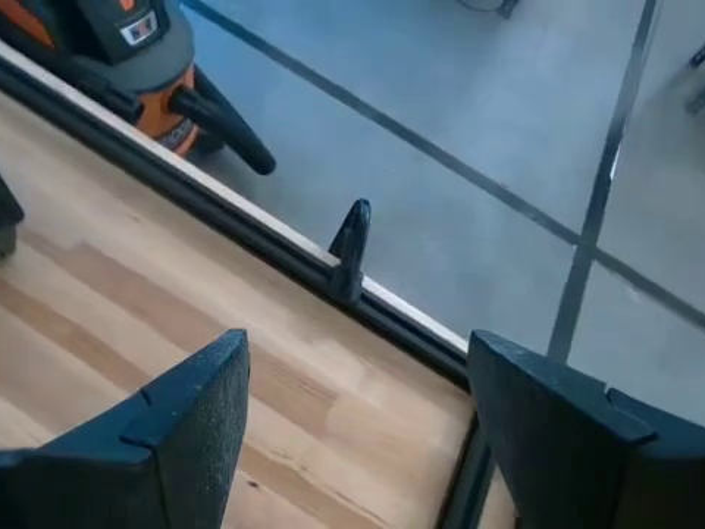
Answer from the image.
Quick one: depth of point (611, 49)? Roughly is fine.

3.0 m

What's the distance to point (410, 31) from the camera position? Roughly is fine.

2.4 m

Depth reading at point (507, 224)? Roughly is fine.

1.9 m

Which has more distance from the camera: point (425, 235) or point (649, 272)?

point (649, 272)

